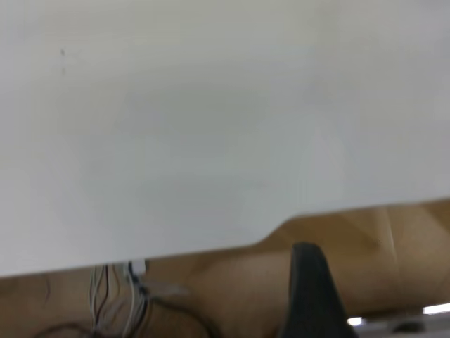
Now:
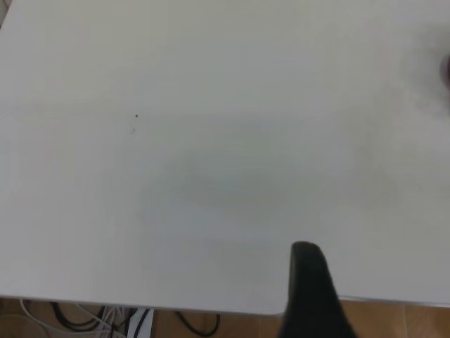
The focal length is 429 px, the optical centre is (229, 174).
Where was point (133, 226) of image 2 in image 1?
[90, 184]
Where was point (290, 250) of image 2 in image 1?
[257, 178]
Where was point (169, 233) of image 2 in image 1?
[129, 185]
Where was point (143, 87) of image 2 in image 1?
[62, 23]
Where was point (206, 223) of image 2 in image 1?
[166, 167]
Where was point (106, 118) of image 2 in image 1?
[29, 68]
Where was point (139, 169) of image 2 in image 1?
[81, 121]
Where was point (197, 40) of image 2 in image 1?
out of view
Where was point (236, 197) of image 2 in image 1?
[193, 133]
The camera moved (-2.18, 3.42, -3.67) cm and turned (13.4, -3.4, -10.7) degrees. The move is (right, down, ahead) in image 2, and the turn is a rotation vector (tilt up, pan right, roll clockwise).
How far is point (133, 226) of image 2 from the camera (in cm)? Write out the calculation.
In image 1: (90, 184)
Lens distortion: small
With the camera's turn undone = (90, 184) rotated by (-13.4, 3.4, 10.7) degrees = (105, 261)
Shift in y = 261 - 226 = 35 px
Pixels from centre = 261 - 174 = 87 px
Depth = (focal length × move down - pixels from centre × move ahead) / shift = (429 × 3.42 - 87 × (-3.67)) / 35 = (1467.18 - (-319.29)) / 35 = 1786.47 / 35 = 51.0 cm
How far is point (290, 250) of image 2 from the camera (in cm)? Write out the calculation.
In image 1: (257, 178)
Lens distortion: small
With the camera's turn undone = (257, 178) rotated by (-13.4, 3.4, 10.7) degrees = (273, 288)
Shift in y = 288 - 250 = 38 px
Pixels from centre = 288 - 174 = 114 px
Depth = (focal length × move down - pixels from centre × move ahead) / shift = (429 × 3.42 - 114 × (-3.67)) / 38 = (1467.18 - (-418.38)) / 38 = 1885.56 / 38 = 49.6 cm
